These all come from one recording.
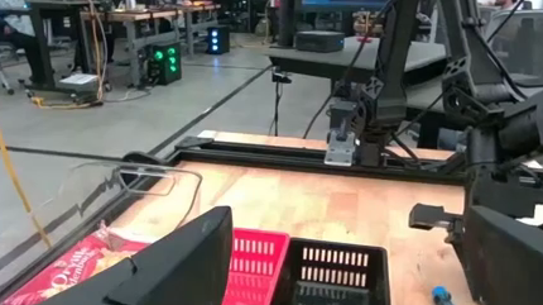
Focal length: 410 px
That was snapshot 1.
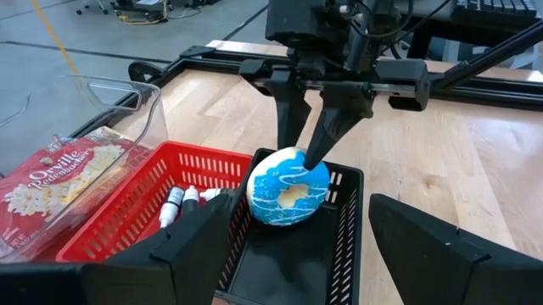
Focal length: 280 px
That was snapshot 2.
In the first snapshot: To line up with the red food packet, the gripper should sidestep left.
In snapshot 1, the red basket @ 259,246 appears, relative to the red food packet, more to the right.
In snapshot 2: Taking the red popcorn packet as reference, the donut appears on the right side in the photo.
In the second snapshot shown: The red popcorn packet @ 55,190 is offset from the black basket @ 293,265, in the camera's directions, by 22.8 centimeters to the left, 6.8 centimeters up and 0.9 centimeters forward.
